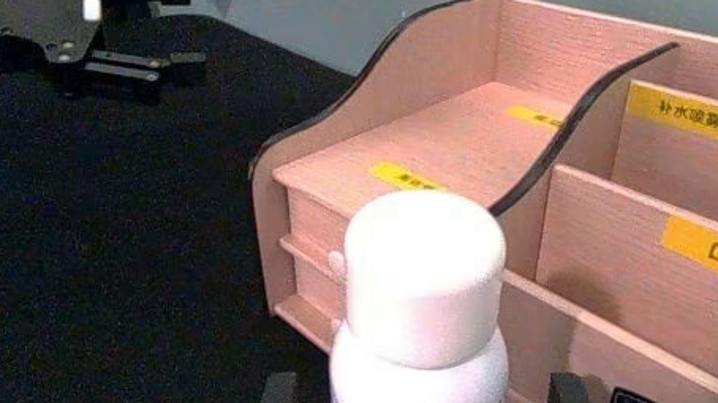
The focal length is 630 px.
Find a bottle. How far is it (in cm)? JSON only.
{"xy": [418, 367], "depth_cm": 13.6}
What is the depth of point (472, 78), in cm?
37.8
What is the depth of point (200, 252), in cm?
37.8
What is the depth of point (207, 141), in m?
0.512
